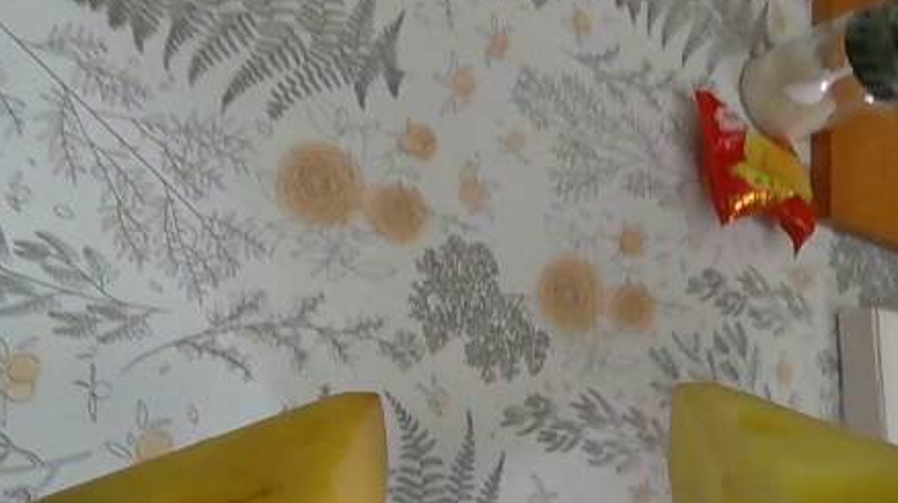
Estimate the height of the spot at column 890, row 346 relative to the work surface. Around 3 centimetres
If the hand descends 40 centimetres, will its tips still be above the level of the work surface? No
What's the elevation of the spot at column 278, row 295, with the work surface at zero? Around 0 centimetres
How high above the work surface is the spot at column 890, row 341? Around 3 centimetres
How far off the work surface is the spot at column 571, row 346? Around 0 centimetres
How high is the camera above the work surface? Around 37 centimetres
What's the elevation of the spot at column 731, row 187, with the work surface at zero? Around 3 centimetres
